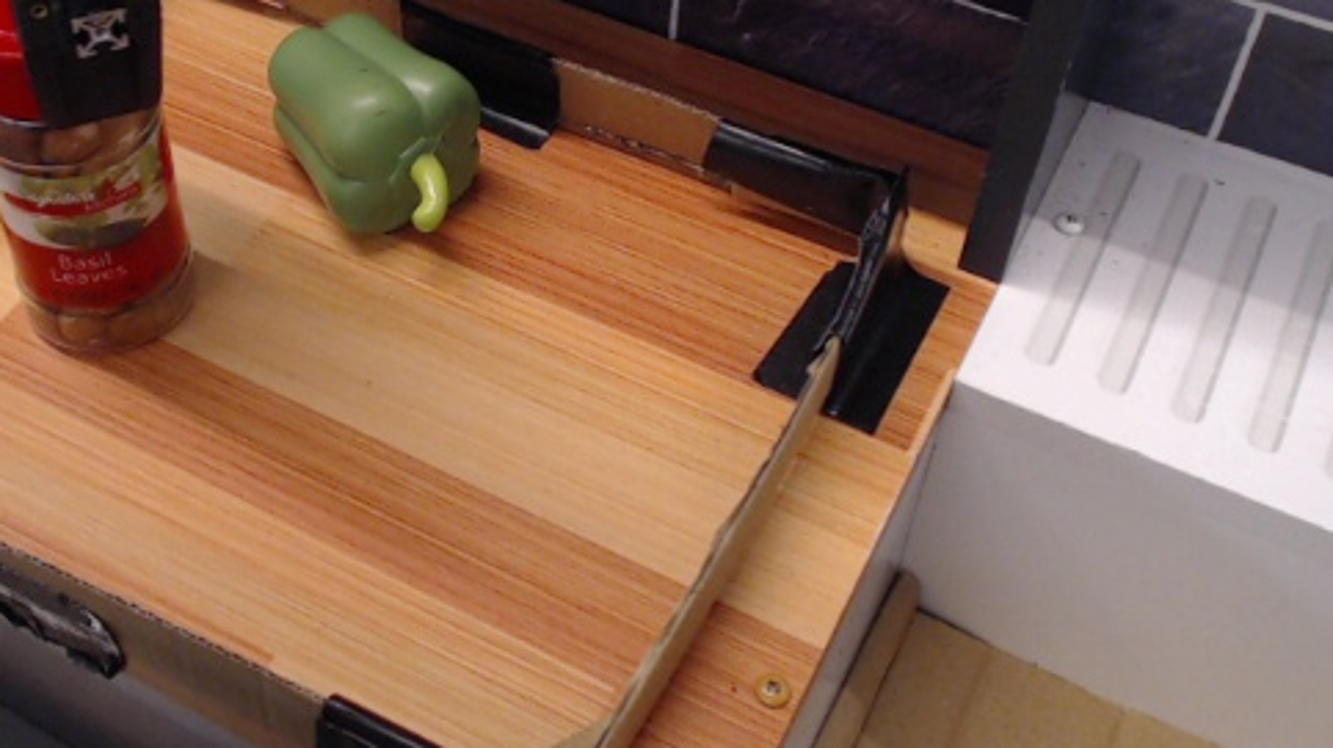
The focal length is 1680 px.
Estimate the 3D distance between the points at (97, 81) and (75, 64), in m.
0.007
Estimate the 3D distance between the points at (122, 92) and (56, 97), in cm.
1.8
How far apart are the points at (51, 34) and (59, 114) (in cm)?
2.7
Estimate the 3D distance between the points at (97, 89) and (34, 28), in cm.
3.3
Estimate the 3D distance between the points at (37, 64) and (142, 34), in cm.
2.2
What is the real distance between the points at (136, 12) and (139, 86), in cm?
3.0
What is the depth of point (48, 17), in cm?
33.6
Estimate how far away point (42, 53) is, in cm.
34.3
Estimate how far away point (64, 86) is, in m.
0.364
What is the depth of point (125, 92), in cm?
37.2
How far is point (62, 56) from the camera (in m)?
0.357
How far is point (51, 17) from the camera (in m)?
0.337
